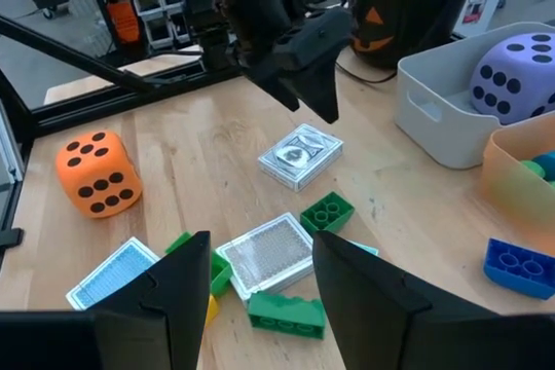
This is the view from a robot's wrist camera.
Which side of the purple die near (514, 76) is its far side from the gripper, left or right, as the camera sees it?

right

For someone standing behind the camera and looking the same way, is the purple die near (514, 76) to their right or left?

right

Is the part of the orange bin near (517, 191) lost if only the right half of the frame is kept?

no

